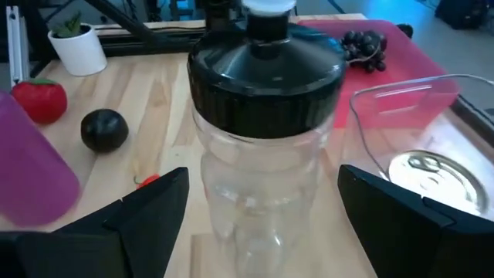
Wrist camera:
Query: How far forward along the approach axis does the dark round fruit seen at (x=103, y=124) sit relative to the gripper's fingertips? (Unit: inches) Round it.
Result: 8 inches.
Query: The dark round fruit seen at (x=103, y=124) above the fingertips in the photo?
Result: Yes.
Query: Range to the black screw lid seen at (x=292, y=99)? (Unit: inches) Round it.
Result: About 3 inches from the camera.
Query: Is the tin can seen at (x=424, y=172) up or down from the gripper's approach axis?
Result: Move the gripper down.
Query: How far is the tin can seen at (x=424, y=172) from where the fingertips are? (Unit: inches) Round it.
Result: My estimate: 9 inches.
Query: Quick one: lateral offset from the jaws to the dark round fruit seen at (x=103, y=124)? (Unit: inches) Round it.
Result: Should be 8 inches left.
